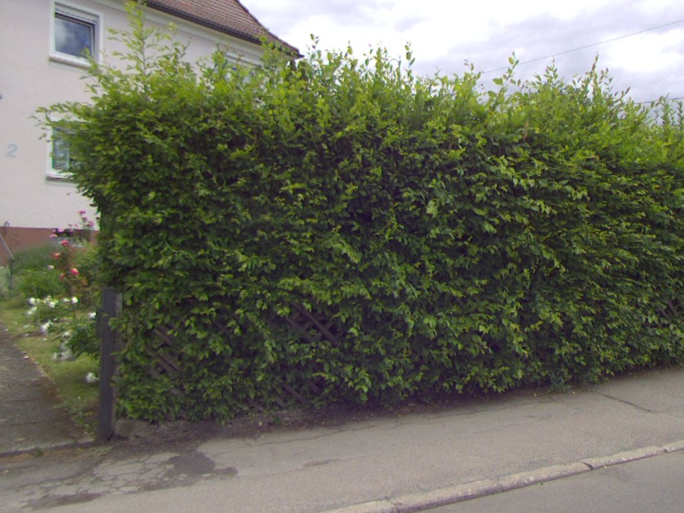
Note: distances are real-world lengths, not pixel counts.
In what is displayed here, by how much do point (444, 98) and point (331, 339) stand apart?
2529mm

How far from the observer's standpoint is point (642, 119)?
8.52 meters

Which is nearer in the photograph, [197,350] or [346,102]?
[197,350]

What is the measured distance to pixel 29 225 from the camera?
1676cm

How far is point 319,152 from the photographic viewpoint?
5.91 m

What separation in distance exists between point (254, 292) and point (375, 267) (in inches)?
45.4

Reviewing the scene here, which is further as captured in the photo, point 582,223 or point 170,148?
point 582,223

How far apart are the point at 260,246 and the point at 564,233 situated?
328 cm

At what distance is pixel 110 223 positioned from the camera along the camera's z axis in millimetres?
5253

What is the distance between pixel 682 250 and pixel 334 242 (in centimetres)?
479

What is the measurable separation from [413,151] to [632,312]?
11.3 feet

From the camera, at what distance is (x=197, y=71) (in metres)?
5.74

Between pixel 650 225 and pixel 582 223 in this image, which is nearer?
pixel 582 223

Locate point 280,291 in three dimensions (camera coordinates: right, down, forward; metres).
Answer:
(-0.51, 0.28, 5.65)

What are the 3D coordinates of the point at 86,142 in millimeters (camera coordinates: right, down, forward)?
(-1960, -850, 5282)

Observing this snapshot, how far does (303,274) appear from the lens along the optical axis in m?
5.87

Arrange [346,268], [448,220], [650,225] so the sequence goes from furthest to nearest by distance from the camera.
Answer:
[650,225], [448,220], [346,268]

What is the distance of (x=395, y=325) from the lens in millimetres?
6250

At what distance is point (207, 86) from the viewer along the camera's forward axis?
540cm

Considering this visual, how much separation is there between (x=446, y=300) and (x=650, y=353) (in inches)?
125

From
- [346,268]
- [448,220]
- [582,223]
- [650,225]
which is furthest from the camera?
[650,225]

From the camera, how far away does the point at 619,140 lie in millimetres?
7427

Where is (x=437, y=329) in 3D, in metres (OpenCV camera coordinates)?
(0.93, 0.68, 6.37)
